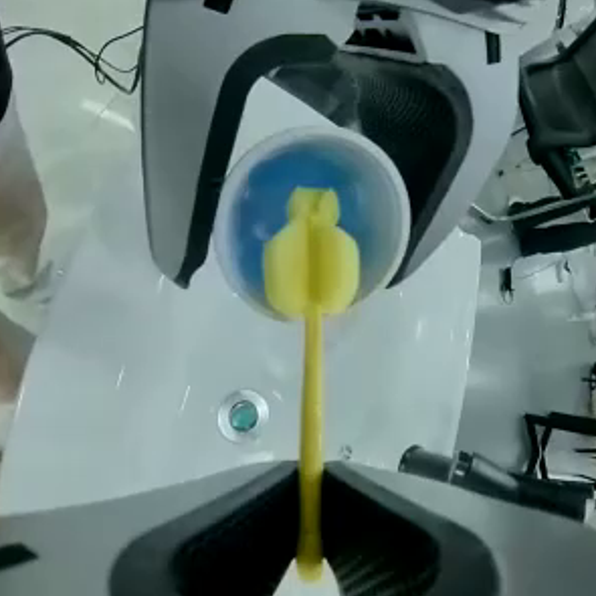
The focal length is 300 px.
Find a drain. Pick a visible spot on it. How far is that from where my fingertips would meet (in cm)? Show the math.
Where the fingertips would meet: at (293, 458), depth ~ 10.7 cm
Drain: at (243, 413), depth ~ 24.0 cm
Ahead = object depth - fingertip depth = 24.0 - 10.7 = 13.3 cm
Right of the fingertips ~ -5.0 cm
Down from the fingertips ~ 2.7 cm
Straight-line distance = sqrt(ahead**2 + right**2 + down**2) = sqrt(13.3**2 + (-5.0)**2 + 2.7**2) = 14.5 cm
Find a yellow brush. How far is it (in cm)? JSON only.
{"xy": [310, 257], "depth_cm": 12.8}
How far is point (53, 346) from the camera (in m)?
0.17
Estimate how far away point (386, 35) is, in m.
0.08
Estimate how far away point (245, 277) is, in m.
0.13
